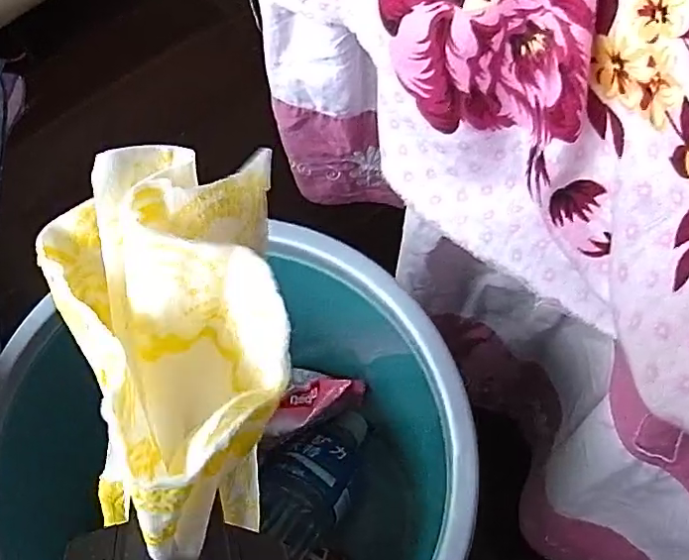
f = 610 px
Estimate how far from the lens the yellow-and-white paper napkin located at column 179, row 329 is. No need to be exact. 10 cm
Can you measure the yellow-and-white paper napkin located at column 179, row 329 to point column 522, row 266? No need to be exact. 19 cm
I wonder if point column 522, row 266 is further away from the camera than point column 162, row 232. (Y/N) Y
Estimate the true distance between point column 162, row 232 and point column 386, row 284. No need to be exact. 16 cm
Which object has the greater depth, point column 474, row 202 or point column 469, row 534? point column 474, row 202
